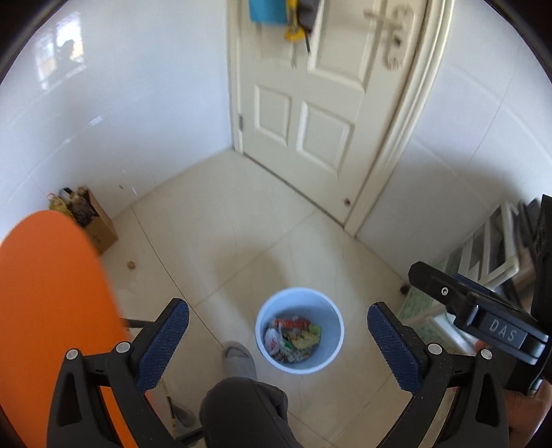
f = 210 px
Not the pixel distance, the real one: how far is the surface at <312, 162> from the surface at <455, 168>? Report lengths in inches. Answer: Looks like 26.8 in.
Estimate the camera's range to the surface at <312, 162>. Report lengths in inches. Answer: Somewhere near 40.6 in.
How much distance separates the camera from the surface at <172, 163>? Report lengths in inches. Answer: It's roughly 43.6 in from the lens.
